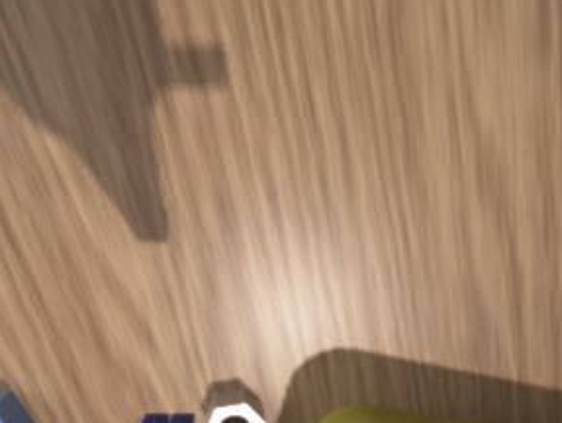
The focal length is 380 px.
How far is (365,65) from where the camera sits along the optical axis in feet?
0.55

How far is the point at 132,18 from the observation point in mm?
153

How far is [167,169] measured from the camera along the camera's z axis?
0.16m

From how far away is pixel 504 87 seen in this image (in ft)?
0.58

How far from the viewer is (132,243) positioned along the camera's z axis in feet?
0.54

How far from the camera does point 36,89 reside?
0.493ft

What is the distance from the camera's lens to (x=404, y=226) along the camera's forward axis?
0.589ft

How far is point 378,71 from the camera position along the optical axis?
0.17m
